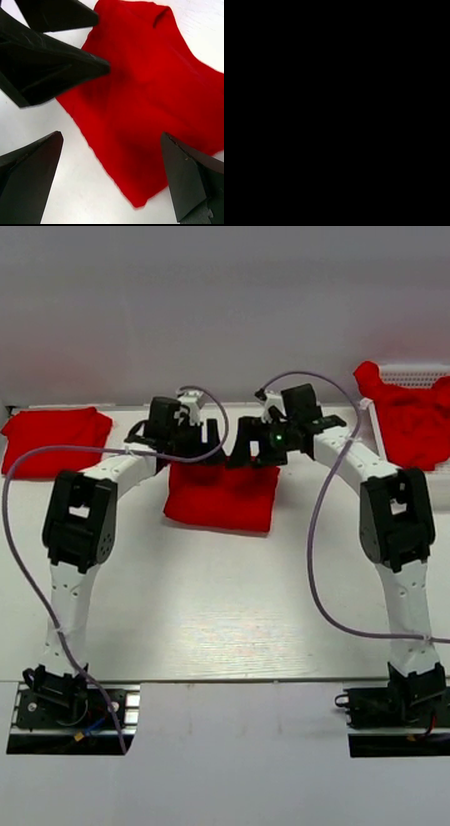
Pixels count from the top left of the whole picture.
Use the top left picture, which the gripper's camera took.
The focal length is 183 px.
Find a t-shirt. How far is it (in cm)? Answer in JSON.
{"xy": [156, 93], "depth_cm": 22.2}
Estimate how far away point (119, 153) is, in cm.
25.6
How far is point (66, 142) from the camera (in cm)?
35.7
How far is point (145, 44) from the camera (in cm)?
22.8
